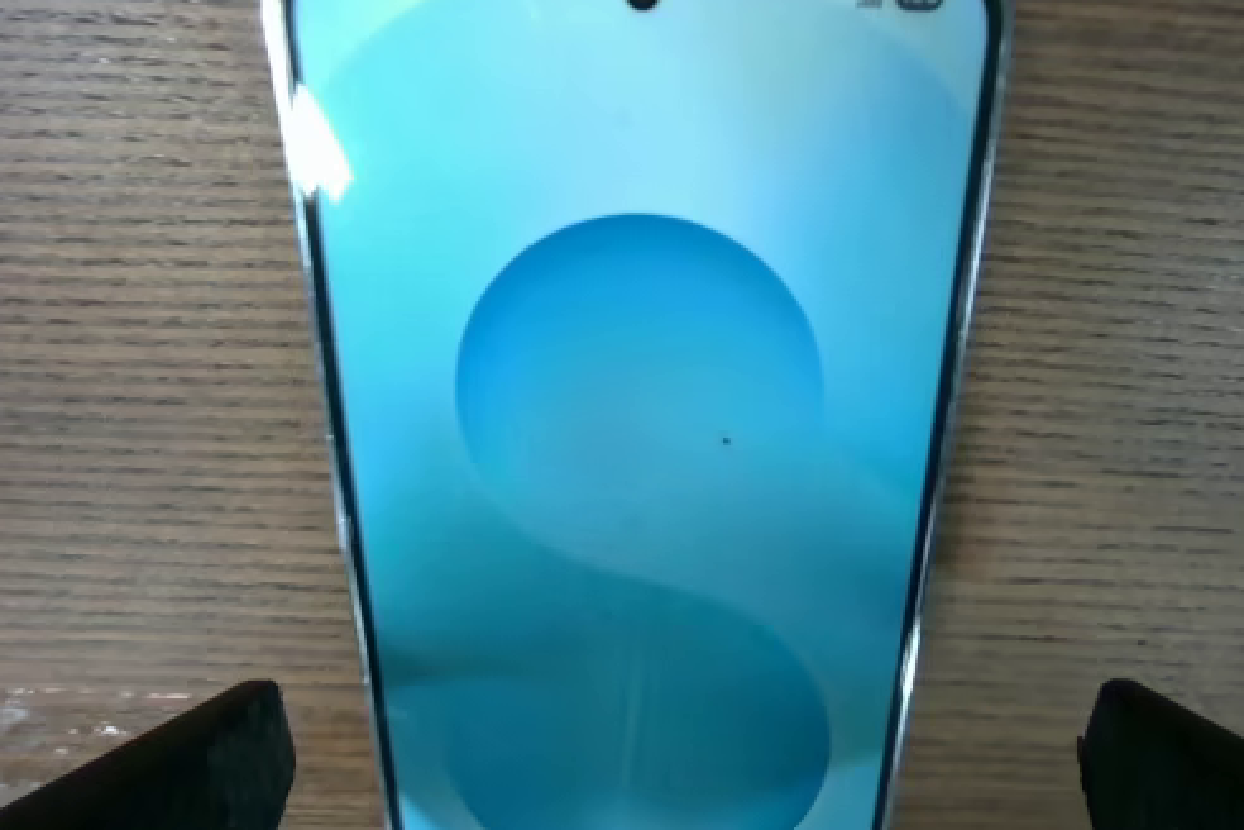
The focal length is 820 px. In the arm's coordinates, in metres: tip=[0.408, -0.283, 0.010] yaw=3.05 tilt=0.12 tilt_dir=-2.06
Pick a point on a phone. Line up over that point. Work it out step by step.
Phone: at (638, 175)
Where the gripper would land: (682, 656)
Offset right in the picture ~ -0.005 m
Offset up in the picture ~ 0.061 m
Picture right, in the arm's axes = (cos(yaw), sin(yaw)) = (cos(3.05), sin(3.05)) = (-0.996, 0.091)
Picture up, in the arm's axes = (-sin(yaw), cos(yaw)) = (-0.091, -0.996)
Move = offset right * picture right + offset up * picture up = -0.005 * (-0.996, 0.091) + 0.061 * (-0.091, -0.996) = (-0.001, -0.061) m
Target = tip + move = (0.408, -0.283) + (-0.001, -0.061) = (0.407, -0.344) m
Distance to move = sqrt((-0.001)**2 + (-0.061)**2) = 0.061 m
Lined up before the move (within 0.02 m)? 0.061 >= 0.02, so no
